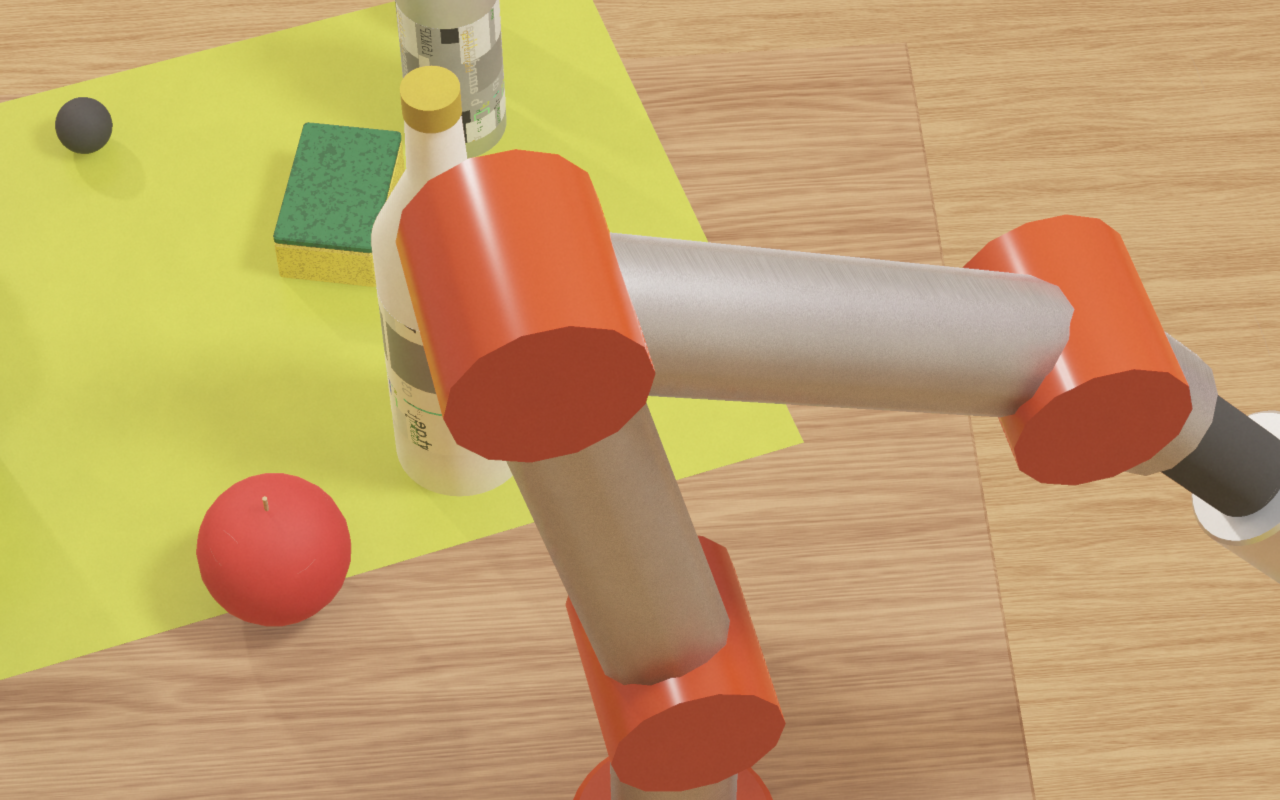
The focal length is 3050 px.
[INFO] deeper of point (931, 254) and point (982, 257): point (931, 254)
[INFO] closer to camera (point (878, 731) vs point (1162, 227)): point (878, 731)
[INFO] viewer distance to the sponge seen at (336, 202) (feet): 5.9
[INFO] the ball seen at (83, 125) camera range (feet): 6.1
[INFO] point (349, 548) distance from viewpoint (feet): 5.4
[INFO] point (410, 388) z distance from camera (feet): 5.4
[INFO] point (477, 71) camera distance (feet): 6.0
